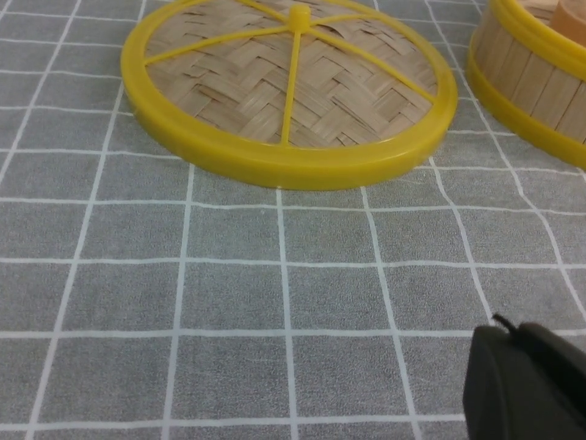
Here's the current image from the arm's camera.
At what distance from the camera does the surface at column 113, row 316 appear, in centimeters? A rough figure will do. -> 23
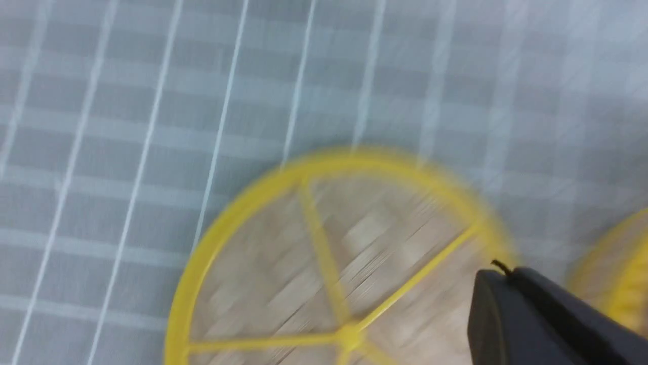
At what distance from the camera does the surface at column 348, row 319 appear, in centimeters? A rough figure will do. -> 27
